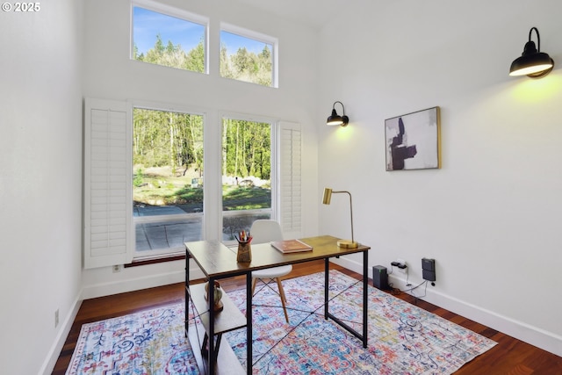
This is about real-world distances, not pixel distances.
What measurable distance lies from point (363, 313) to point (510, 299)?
1.28 m

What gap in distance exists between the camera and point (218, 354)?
189 centimetres

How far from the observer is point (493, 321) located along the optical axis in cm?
229

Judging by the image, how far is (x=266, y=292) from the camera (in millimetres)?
3006

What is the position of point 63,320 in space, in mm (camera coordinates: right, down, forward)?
(-1757, 1072, 2133)

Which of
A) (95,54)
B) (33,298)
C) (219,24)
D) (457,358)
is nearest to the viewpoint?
(33,298)

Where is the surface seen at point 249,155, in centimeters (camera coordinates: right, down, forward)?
(-47, -48, 397)

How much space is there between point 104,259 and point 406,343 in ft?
10.1

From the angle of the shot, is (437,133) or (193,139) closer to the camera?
(437,133)

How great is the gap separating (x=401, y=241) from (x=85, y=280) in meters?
3.56

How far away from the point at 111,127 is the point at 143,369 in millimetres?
2411

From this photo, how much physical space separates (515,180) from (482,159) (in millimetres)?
304

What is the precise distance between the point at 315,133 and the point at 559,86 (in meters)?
2.92

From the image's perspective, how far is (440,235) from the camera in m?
2.69

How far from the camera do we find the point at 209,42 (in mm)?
3551

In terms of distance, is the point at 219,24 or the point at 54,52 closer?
the point at 54,52

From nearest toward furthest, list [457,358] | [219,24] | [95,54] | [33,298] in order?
[33,298], [457,358], [95,54], [219,24]

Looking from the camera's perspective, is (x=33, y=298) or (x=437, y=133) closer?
(x=33, y=298)

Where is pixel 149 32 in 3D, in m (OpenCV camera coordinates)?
(-1.64, -1.94, 3.30)

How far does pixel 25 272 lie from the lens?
1.44m

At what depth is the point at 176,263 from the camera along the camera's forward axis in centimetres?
334

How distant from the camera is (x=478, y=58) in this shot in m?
2.37

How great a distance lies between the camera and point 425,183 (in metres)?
2.81
